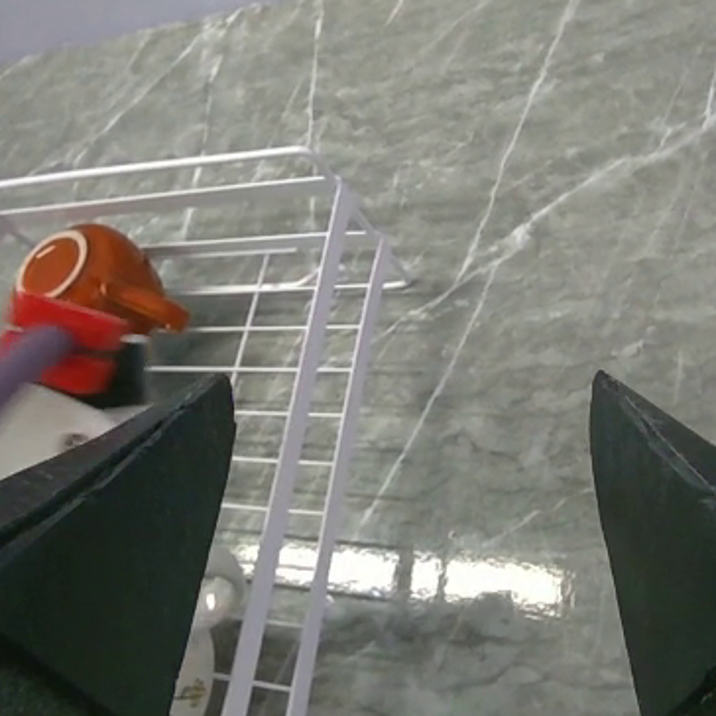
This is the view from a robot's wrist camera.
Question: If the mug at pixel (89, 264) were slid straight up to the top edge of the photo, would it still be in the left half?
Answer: yes

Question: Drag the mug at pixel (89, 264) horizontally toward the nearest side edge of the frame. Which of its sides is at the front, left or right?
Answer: left

